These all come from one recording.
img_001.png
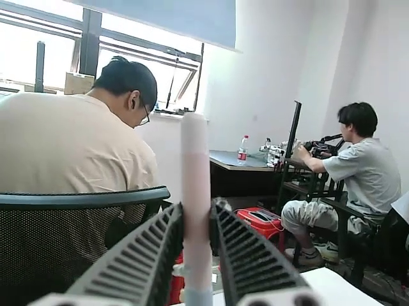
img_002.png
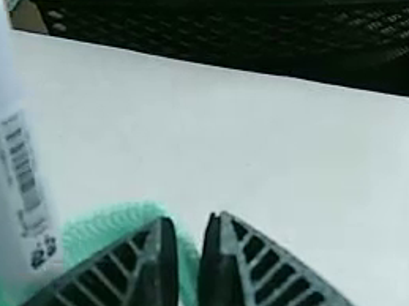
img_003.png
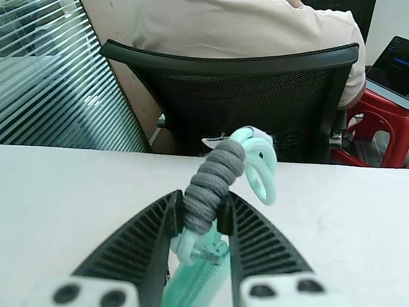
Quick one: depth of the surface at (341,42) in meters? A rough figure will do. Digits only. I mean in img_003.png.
0.5
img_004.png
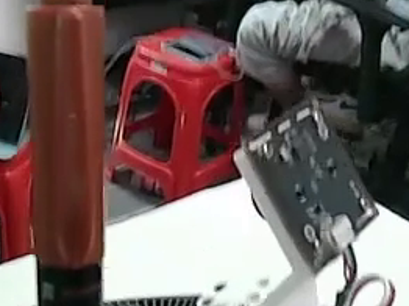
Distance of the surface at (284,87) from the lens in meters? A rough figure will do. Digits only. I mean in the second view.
0.4
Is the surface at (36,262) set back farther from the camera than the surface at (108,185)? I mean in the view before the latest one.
No
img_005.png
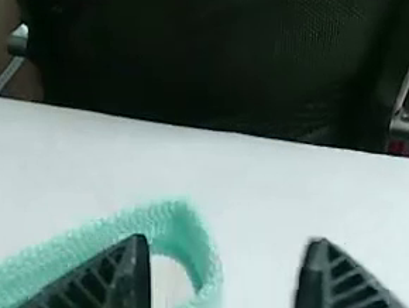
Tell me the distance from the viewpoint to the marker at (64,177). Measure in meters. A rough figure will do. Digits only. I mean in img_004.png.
0.1
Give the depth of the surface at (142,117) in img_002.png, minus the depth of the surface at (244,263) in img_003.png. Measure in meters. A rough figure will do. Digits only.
0.3
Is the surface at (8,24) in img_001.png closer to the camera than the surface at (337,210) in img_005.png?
No
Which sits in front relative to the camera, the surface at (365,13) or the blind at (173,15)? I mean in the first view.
blind at (173,15)
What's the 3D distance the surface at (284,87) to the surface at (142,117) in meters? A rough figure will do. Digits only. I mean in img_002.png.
0.1
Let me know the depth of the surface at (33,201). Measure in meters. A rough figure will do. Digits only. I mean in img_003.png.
0.5
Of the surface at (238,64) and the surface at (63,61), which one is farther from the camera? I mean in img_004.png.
surface at (238,64)
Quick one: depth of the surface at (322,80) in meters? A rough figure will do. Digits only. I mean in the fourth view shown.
2.0
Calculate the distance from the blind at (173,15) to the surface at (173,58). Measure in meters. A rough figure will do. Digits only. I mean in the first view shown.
0.5
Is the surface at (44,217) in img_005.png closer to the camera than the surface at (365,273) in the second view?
No
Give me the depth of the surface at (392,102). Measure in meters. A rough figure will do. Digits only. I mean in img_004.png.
1.9
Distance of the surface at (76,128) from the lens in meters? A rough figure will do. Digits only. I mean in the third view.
1.1
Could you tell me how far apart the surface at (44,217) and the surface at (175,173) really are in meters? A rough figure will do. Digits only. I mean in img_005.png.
0.1
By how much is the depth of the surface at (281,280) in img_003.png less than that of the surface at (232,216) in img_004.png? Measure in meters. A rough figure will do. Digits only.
0.7
